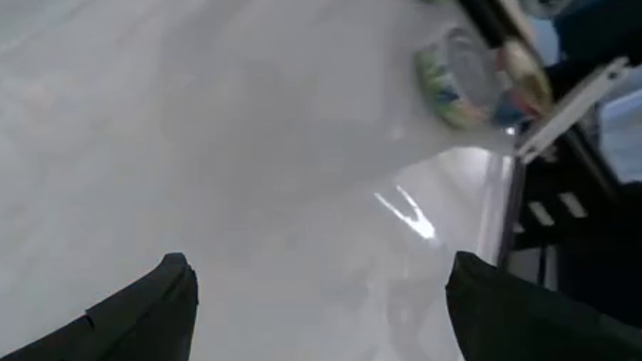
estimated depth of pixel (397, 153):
14.1in
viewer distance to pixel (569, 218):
26.2in
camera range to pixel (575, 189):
25.2in
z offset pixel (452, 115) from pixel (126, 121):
8.3in
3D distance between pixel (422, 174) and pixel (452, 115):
3.1in
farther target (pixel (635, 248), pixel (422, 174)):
pixel (635, 248)
